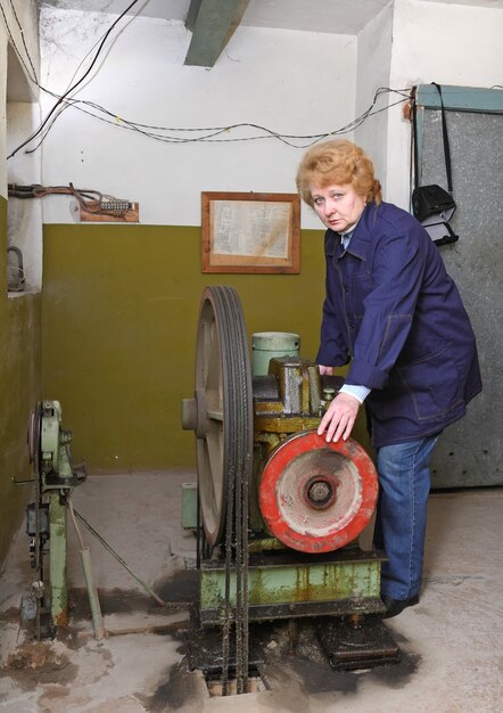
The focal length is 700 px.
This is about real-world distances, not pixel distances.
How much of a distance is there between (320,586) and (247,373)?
2.57 ft

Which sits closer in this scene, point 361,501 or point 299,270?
point 361,501

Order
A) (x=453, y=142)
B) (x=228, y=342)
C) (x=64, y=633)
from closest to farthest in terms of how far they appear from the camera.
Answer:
(x=228, y=342)
(x=64, y=633)
(x=453, y=142)

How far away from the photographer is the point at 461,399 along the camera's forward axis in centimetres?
246

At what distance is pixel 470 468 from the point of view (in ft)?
13.0

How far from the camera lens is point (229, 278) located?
4.18 m

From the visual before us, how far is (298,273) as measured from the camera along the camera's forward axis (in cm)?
425

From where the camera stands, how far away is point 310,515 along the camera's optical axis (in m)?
2.11

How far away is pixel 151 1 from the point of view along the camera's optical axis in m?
3.72

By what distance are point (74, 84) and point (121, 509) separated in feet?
7.60

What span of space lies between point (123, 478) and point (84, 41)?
2459mm

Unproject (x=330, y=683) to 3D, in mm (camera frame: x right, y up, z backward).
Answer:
(236, -976, -2100)

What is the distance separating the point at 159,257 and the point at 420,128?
63.1 inches

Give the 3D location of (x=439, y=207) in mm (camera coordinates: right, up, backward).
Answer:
(959, 756, -3586)

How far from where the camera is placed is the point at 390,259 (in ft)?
7.07

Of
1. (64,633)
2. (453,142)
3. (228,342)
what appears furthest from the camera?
(453,142)

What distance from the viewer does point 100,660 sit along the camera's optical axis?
87.2 inches

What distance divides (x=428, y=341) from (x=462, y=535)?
1360mm

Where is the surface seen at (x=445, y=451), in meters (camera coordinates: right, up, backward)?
(1.08, -0.53, -3.91)

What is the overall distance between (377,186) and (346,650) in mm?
1470

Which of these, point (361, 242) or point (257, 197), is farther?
point (257, 197)

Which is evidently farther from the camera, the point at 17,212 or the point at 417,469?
the point at 17,212

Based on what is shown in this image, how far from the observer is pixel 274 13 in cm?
389
